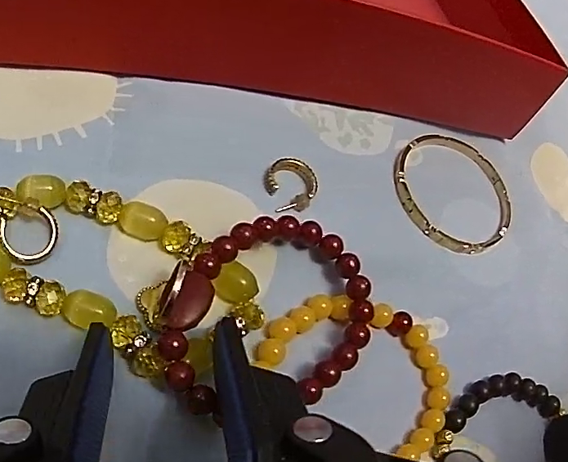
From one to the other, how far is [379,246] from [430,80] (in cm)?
7.2

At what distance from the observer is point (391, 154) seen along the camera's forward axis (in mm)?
197

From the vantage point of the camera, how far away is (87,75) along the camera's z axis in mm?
163

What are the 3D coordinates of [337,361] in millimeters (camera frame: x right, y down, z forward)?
(16, 36, 139)

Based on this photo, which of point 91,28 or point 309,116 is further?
point 309,116

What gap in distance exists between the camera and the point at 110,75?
0.17 metres

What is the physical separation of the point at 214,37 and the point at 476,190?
0.415 ft

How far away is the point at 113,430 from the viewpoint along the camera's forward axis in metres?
0.11

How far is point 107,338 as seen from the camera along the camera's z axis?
108 mm

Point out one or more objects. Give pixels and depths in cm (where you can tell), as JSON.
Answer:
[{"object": "red box", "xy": [242, 42], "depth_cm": 16.3}, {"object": "tangled dark red bracelet", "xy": [324, 247]}]

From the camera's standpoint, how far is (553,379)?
0.17 meters

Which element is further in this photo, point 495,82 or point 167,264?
point 495,82

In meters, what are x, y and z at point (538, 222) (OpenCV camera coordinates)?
(0.122, -0.003, 0.216)

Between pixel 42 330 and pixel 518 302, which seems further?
pixel 518 302

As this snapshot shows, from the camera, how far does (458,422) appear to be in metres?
0.15

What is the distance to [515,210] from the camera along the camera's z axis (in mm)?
212

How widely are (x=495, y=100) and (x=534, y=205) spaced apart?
0.175ft

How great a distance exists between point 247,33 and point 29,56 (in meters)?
0.08
